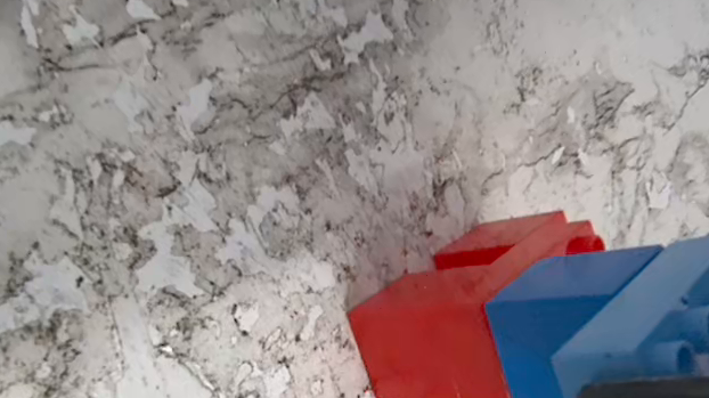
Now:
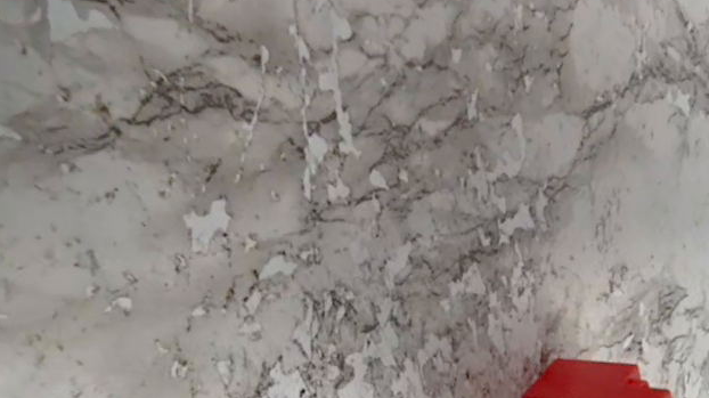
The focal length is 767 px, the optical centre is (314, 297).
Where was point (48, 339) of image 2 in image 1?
out of view
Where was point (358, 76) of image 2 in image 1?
out of view
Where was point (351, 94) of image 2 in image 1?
out of view
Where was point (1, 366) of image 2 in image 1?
out of view
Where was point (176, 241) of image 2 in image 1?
out of view
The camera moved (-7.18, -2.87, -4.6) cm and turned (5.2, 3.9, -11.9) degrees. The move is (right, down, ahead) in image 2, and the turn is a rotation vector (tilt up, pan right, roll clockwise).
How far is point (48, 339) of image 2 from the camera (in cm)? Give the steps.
In image 1: out of view, so can't triangulate
Depth ≈ 18.7 cm
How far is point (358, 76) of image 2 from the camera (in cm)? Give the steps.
In image 1: out of view, so can't triangulate
Depth ≈ 25.9 cm
